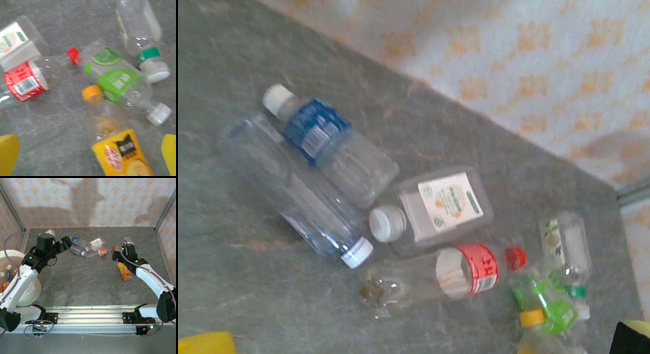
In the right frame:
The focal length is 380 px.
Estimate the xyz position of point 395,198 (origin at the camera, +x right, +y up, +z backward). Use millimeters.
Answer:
(-20, -24, -428)

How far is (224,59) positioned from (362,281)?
287 millimetres

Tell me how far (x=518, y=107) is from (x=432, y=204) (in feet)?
0.98

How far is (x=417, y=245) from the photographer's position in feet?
1.39

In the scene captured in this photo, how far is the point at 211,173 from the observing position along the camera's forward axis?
372 millimetres

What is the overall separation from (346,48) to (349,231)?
0.959 ft

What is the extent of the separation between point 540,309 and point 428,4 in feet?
1.39

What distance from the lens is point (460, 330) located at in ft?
1.51

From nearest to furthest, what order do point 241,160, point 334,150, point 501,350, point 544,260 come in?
point 241,160, point 334,150, point 501,350, point 544,260

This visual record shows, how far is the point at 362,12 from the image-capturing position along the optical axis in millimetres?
515

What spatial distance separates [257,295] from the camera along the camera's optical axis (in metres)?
0.35

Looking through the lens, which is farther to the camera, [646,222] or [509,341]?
[646,222]

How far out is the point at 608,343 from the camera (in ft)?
2.04

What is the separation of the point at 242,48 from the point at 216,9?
5.4 centimetres

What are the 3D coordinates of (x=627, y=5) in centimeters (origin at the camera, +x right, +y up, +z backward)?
(26.8, 21.5, -48.9)

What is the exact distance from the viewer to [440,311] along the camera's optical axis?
0.46 metres

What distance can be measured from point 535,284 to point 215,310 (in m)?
0.38

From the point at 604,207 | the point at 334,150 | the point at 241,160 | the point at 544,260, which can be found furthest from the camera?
the point at 604,207

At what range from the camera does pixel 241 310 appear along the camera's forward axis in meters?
0.34

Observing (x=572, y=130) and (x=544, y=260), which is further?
(x=572, y=130)

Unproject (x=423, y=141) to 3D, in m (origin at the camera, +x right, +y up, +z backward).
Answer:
(0.014, 0.050, -0.560)

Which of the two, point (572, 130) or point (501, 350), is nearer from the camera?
point (501, 350)

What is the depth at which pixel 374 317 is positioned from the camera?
40.6 cm
